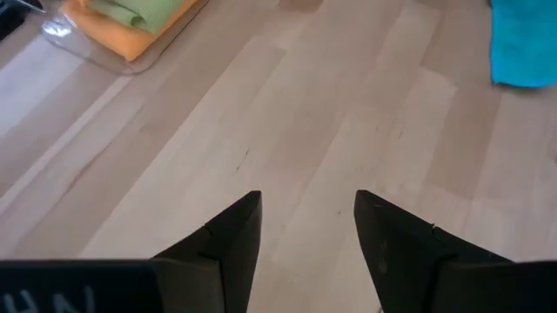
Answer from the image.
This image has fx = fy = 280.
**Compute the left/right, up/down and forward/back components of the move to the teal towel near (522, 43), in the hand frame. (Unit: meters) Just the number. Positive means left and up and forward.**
[-0.268, 0.071, 0.252]

